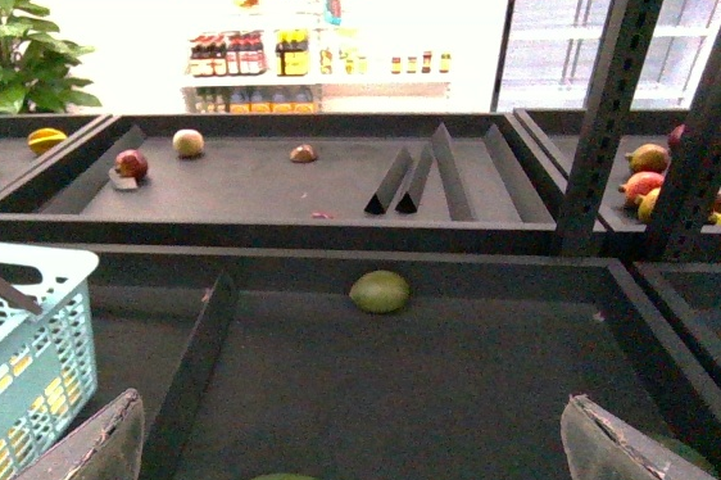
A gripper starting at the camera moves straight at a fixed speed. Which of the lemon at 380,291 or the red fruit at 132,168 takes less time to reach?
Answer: the lemon
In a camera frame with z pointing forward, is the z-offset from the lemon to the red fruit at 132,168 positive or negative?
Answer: positive
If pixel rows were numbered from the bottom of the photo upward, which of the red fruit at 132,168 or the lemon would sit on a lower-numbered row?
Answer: the lemon
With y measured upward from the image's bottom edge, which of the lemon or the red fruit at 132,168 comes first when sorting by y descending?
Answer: the red fruit
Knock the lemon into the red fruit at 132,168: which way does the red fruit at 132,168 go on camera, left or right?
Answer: left
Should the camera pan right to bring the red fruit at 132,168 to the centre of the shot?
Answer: no
